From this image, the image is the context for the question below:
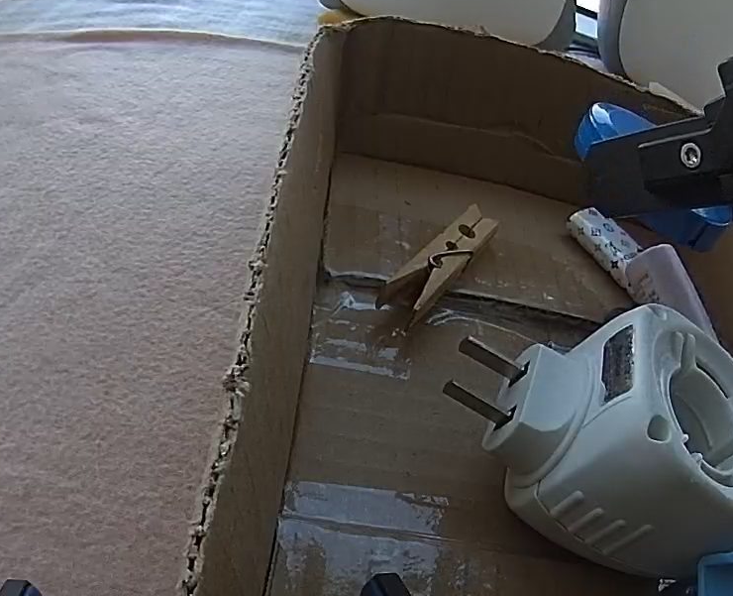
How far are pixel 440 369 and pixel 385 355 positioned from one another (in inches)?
0.63

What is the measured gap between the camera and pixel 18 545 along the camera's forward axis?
0.377ft

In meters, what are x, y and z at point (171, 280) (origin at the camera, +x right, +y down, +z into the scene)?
(-0.060, -0.006, 0.184)

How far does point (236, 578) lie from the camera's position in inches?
3.29

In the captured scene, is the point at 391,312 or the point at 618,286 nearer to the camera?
the point at 391,312

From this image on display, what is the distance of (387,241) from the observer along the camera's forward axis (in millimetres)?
205

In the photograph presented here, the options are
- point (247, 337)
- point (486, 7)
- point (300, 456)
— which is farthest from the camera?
point (486, 7)

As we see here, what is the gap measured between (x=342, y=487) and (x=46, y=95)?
25.0cm

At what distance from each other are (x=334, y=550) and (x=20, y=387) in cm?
9.6

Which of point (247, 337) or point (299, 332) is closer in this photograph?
point (247, 337)

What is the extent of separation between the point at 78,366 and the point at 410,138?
15.8 cm

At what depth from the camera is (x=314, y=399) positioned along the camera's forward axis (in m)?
0.158

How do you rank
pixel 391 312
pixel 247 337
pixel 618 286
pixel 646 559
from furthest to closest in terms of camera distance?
pixel 618 286, pixel 391 312, pixel 646 559, pixel 247 337

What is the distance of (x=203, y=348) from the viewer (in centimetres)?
16.7

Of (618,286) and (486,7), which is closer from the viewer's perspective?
(618,286)

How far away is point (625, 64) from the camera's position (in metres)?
0.407

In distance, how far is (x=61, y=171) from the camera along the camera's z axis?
0.221m

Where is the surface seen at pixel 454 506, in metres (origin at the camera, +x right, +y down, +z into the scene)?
(0.023, 0.049, 0.141)

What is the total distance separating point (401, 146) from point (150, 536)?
7.10 inches

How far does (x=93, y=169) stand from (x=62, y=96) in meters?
0.079

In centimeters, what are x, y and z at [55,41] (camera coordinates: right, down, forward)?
(-17.8, -17.2, 32.6)

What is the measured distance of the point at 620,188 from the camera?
13.8 centimetres

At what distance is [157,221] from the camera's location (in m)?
0.204
